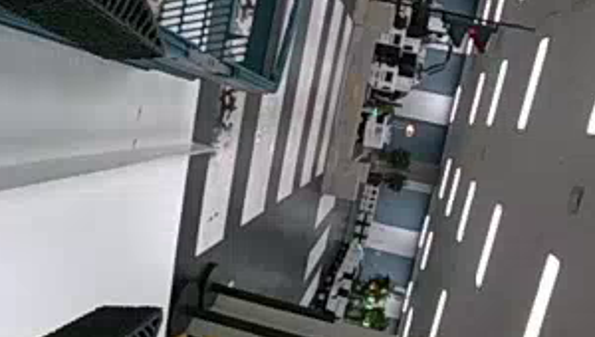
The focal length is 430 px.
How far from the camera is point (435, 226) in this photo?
1193.8 cm

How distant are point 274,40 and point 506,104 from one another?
7.729 metres

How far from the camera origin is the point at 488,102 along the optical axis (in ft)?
28.746

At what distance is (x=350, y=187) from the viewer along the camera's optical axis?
6934 millimetres

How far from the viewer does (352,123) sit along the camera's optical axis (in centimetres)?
726.2

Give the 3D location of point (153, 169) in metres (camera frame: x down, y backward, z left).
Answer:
(0.002, -0.571, 0.185)

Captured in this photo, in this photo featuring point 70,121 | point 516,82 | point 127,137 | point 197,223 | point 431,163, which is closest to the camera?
point 70,121

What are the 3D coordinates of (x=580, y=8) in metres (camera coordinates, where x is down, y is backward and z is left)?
(-1.818, -4.702, -3.211)

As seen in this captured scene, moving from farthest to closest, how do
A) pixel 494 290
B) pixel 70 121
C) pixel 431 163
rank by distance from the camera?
pixel 431 163 → pixel 494 290 → pixel 70 121

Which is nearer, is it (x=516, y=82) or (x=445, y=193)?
(x=516, y=82)

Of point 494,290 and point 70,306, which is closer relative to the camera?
point 70,306

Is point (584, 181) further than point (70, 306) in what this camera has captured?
Yes

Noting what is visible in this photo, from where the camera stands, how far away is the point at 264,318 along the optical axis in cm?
312.1

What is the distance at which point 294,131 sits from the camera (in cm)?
430.7

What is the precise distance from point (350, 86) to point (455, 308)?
4.255 m

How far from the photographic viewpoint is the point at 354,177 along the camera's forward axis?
7.018 m

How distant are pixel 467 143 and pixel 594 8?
6.029 metres

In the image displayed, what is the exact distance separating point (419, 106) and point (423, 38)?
4.863 m

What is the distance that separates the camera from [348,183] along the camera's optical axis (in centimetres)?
694.1

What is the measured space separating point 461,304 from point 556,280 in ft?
11.819

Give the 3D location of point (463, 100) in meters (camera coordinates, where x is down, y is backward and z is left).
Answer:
(-2.042, -12.592, -4.955)

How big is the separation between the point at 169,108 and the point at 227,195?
2.394 meters

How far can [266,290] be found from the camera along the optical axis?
15.575 feet
